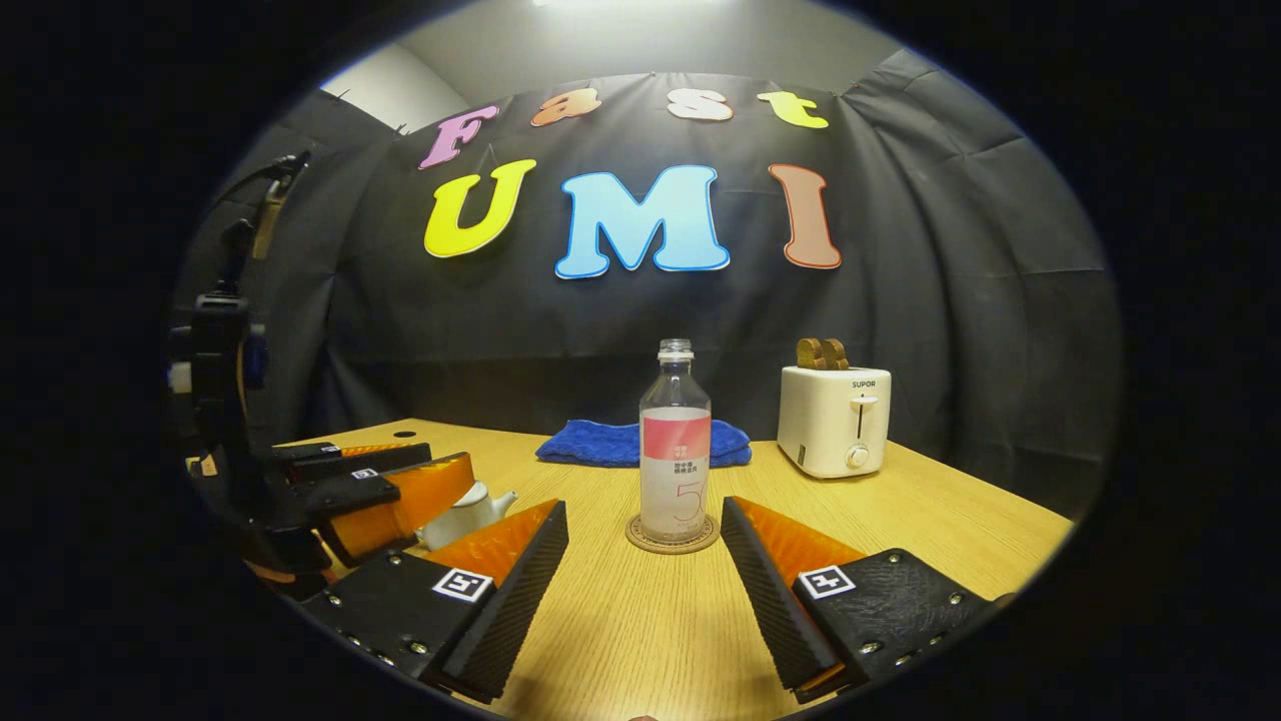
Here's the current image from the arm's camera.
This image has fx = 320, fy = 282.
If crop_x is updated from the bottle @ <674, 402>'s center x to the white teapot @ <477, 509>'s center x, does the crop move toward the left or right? left
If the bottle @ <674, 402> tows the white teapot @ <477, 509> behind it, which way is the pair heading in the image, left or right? right
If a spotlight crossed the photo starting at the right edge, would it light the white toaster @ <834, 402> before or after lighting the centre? before
